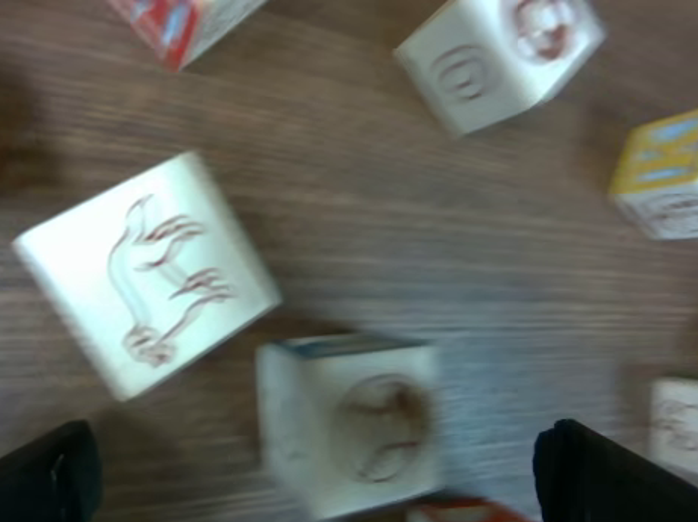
### If the brown sketch located at (144, 256) and the bird cube located at (695, 189) were towed in a line straight toward the camera, would the bird cube located at (695, 189) be in front?
1) yes
2) no
2

### To shift the view from the brown sketch located at (144, 256) toward the bird cube located at (695, 189), should the camera pan left or right?
1) right
2) left
1

### Wedging a spacer between the brown sketch located at (144, 256) and the bird cube located at (695, 189), should it be placed just left or right of the bird cube located at (695, 189) in the image?
1) right
2) left
2

